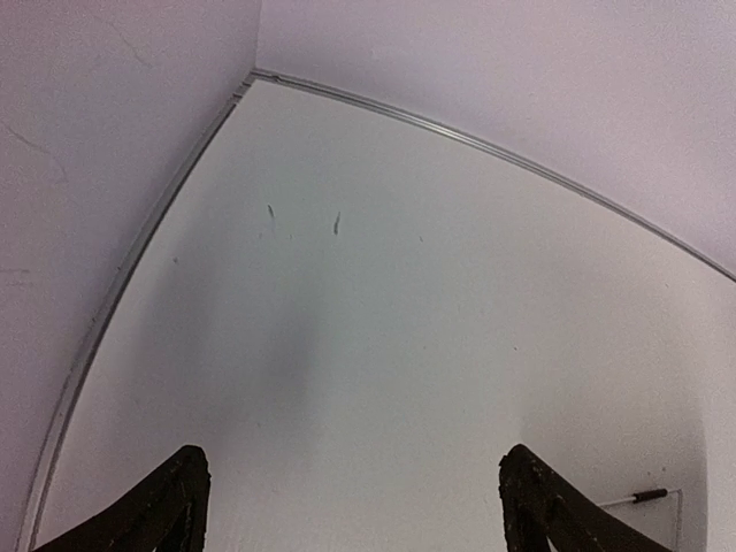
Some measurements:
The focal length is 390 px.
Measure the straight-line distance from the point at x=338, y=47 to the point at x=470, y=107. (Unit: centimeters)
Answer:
19.3
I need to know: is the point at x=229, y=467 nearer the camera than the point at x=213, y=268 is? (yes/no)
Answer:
Yes.
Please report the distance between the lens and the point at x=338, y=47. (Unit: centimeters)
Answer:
45.2
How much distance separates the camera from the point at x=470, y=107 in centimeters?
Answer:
48.5
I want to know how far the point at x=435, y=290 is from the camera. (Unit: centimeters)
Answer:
35.7
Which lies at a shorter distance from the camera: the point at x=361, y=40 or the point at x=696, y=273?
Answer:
point at x=361, y=40
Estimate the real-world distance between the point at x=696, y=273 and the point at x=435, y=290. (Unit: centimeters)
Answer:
53.8
